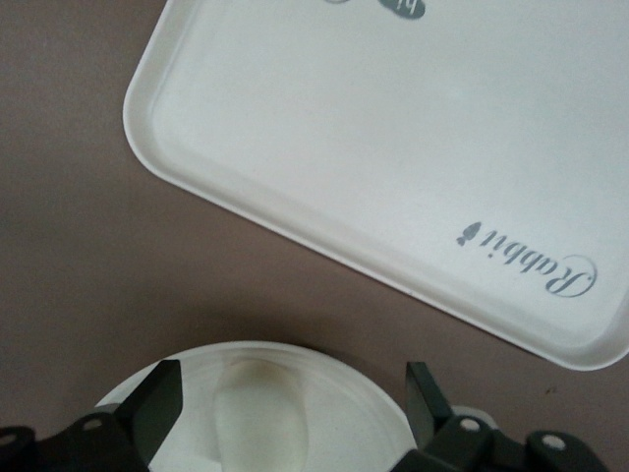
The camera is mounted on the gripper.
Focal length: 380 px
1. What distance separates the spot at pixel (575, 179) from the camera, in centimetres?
roughly 21.7 cm
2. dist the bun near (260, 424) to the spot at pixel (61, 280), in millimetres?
roughly 130 mm
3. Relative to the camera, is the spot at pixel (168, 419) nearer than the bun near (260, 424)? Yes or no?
yes
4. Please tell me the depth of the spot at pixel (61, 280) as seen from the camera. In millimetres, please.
roughly 201 mm
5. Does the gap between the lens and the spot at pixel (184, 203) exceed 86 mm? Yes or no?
yes
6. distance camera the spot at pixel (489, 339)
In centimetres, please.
roughly 22.1 cm
